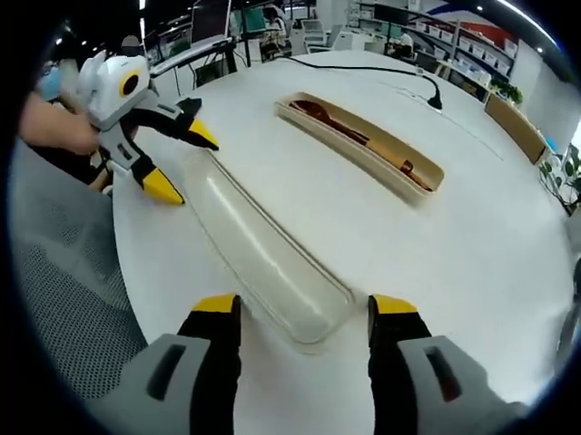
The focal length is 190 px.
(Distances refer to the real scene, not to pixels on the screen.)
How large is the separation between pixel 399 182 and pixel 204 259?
18.6cm

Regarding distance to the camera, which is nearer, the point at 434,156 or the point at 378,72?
the point at 434,156

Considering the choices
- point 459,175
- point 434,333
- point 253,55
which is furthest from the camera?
point 253,55

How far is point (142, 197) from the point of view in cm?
18.3

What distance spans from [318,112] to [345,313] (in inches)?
8.81

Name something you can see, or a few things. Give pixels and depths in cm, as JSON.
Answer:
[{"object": "lid", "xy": [259, 245], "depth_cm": 14.8}, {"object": "plug", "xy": [435, 101], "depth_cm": 29.9}, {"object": "case", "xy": [363, 145], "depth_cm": 19.0}]

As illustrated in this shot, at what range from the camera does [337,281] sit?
130mm

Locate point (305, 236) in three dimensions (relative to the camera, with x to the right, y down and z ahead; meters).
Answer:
(0.003, 0.021, 0.151)

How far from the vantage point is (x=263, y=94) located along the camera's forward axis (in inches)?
12.43

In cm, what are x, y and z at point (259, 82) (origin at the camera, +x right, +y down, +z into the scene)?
(-10.0, -30.2, 37.1)

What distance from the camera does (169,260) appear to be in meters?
0.138

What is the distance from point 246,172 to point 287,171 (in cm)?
4.4

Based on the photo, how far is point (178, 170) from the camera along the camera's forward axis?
0.671 feet

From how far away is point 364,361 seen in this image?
94 mm

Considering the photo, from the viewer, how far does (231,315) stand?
7.7 centimetres

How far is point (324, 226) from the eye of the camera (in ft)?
0.510

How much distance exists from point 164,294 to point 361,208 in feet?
0.624

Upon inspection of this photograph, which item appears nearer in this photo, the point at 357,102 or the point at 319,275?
the point at 319,275
